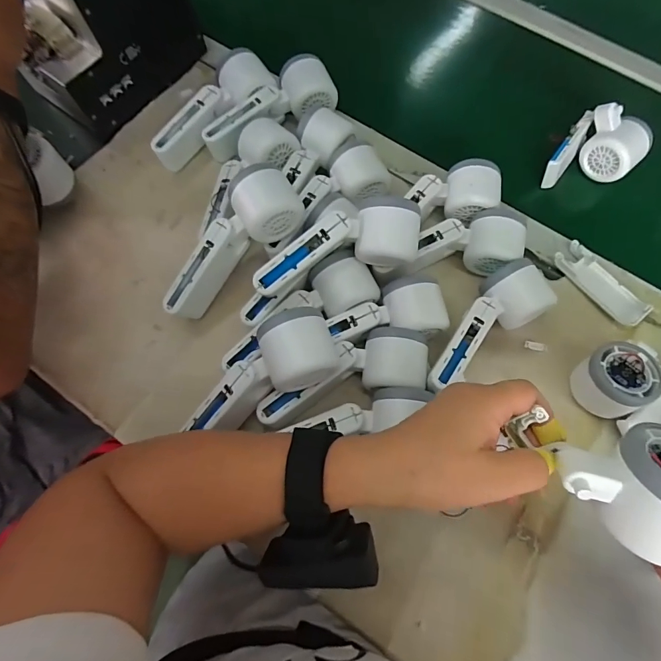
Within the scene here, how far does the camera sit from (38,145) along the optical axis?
0.377 meters

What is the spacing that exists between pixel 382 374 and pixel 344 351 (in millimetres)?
41

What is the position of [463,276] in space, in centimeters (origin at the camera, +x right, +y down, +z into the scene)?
(15.0, -6.1, 43.6)

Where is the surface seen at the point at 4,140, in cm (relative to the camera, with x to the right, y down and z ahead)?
(-26.5, -15.5, 32.5)

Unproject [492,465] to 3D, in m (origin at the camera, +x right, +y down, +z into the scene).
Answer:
(0.091, 0.075, 0.224)

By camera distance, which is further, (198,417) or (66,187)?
(66,187)

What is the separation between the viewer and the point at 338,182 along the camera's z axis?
1.383ft

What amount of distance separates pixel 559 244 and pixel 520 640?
1.247 ft

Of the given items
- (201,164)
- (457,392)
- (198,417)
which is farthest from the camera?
(201,164)

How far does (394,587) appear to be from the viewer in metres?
0.348

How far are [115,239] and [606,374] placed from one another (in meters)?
0.499

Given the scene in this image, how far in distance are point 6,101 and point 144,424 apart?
0.974 feet

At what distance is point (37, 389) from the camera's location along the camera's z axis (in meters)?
0.484

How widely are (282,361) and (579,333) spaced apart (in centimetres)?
33.4

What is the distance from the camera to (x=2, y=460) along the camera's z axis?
19.60 inches

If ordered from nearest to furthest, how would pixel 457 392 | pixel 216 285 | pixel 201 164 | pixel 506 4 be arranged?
1. pixel 457 392
2. pixel 216 285
3. pixel 201 164
4. pixel 506 4

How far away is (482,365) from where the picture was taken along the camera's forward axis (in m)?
0.407

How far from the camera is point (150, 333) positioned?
40.3cm

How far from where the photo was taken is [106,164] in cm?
46.3

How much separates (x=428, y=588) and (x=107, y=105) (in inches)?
23.01

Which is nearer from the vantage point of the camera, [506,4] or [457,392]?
[457,392]

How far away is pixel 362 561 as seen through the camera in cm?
25.3

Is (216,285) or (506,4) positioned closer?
(216,285)
